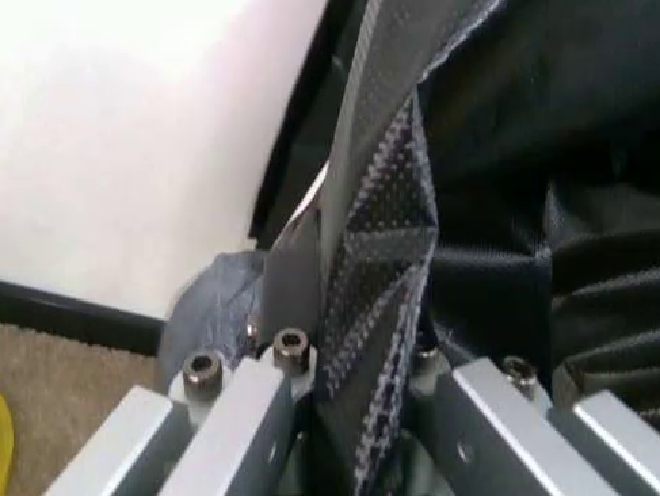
Q1. Please report the distance between the lens and the spot at 534,476. [mm] No need to be exact. Use a full sentence.
A1. The camera sees the spot at 534,476 at a depth of 67 mm.

Q2. the depth at the spot at 255,14 (mm)? No need to be exact. Use a full sentence.
A2. The spot at 255,14 is at a depth of 334 mm.

Q3. How far away does the spot at 14,187 sit from the point where this was shot (mm)? No need to be exact. Use a full sentence.
A3. The spot at 14,187 sits 375 mm from the camera.

Q4. I want to know how far the spot at 220,217 is from the camera. [mm] No need to be exact. Use a full sentence.
A4. The estimated depth of the spot at 220,217 from the camera is 441 mm.

Q5. In this picture, how far from the camera is the spot at 105,16 (mm)? No need to be exact. Use a full sentence.
A5. Relative to the camera, the spot at 105,16 sits at a depth of 310 mm.

Q6. Is the camera more than 40 mm away from the spot at 266,414? Reply YES or NO.
A6. YES

Q7. From the viewpoint of this shot, is the spot at 122,176 under 280 mm away? Reply YES or NO.
A7. NO

